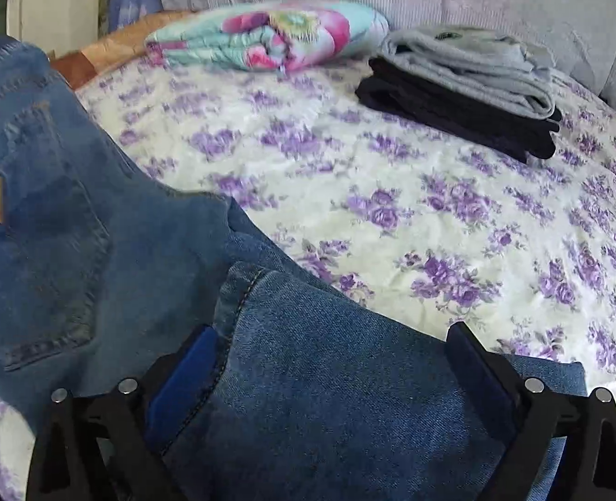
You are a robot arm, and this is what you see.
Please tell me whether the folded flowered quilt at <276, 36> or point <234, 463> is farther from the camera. The folded flowered quilt at <276, 36>
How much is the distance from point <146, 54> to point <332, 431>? 794 mm
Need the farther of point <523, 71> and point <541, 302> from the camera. Point <523, 71>
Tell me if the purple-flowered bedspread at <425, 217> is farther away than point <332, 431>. Yes
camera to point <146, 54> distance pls 493 mm
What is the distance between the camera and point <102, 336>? 113 mm
